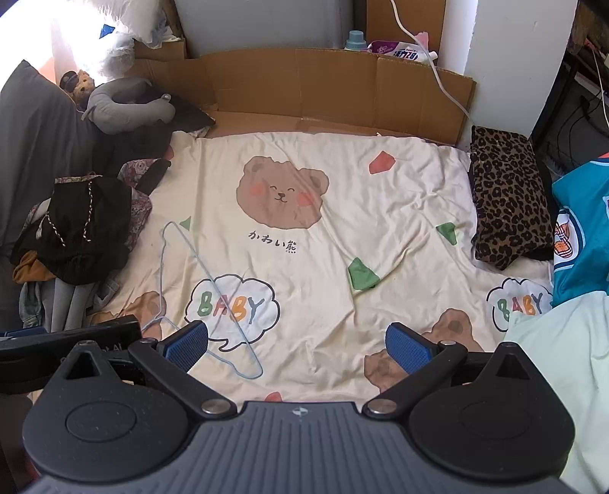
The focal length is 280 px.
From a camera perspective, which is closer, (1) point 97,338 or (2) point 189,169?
(1) point 97,338

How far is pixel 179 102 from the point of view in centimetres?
76.5

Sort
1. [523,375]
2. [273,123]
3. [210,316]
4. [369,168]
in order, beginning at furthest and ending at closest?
1. [273,123]
2. [369,168]
3. [210,316]
4. [523,375]

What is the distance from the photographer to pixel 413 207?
559 mm

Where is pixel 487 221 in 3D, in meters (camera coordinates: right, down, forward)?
(0.355, -0.068, 0.460)

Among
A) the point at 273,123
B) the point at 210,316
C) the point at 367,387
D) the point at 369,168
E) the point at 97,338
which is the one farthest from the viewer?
the point at 273,123

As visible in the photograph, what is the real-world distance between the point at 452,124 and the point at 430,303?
46.9 centimetres

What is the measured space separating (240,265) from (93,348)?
0.472 m

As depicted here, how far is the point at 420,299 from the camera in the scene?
472 millimetres

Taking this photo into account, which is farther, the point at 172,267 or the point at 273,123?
the point at 273,123

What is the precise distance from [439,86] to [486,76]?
126 millimetres

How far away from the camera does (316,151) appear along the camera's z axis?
0.662 m

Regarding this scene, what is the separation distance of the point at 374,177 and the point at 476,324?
0.378 meters

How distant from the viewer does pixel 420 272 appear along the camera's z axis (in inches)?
19.51

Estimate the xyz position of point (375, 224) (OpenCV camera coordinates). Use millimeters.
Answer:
(146, -65, 551)

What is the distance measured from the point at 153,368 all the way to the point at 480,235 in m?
0.558

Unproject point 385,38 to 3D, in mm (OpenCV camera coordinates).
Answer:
(273, -711, 695)

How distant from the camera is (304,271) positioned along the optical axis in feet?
1.709

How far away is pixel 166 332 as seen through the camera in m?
0.481

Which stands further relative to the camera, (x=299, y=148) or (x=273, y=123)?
(x=273, y=123)

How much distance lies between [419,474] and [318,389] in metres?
0.423

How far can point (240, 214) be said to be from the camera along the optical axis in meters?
0.595

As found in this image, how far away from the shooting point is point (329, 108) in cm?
71.3
